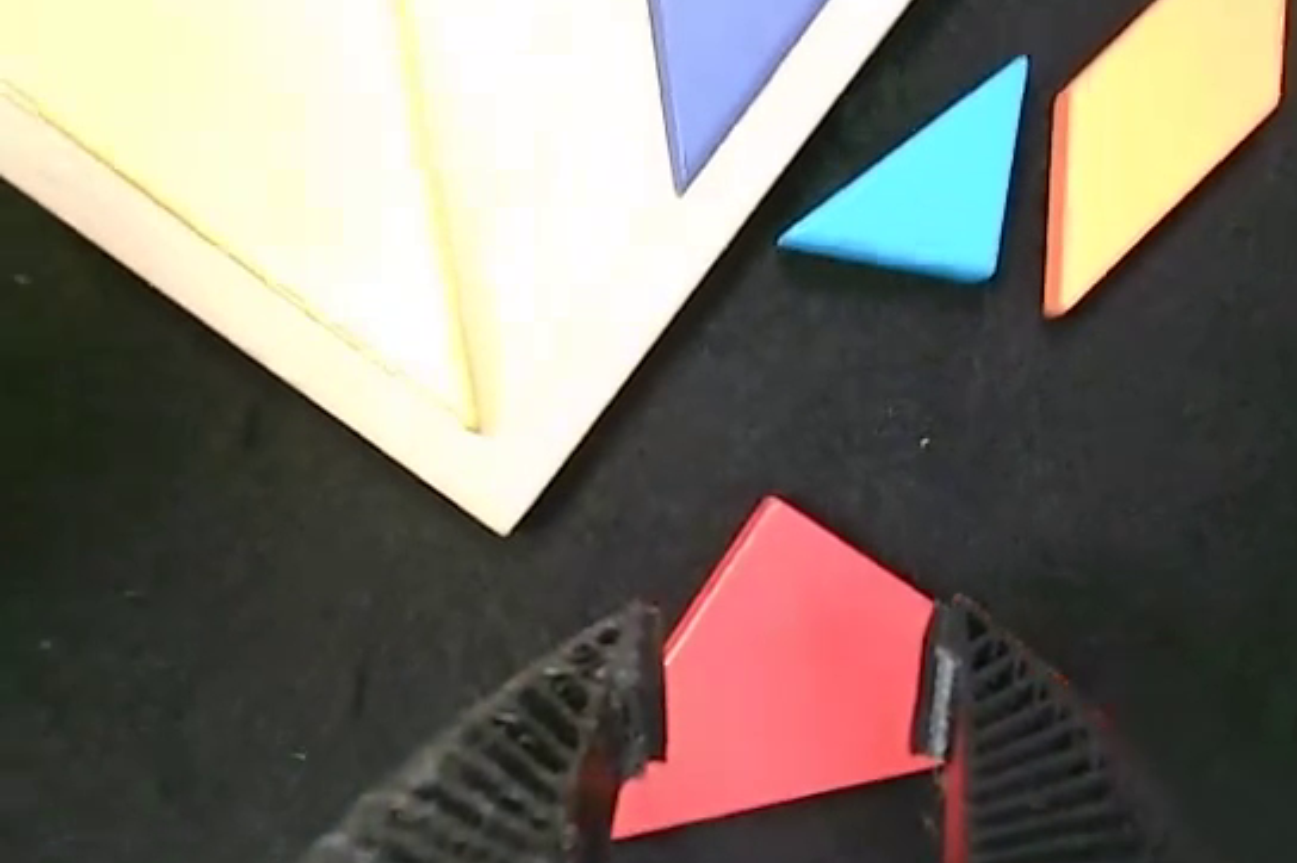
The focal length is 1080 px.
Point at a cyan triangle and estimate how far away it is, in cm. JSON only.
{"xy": [931, 179], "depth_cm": 16.9}
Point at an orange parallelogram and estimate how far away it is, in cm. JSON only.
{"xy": [1169, 120], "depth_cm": 17.2}
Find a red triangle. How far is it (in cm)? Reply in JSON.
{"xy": [799, 704], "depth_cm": 17.6}
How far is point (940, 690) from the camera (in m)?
0.122
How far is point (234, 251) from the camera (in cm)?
16.5
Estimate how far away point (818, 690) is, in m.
0.176
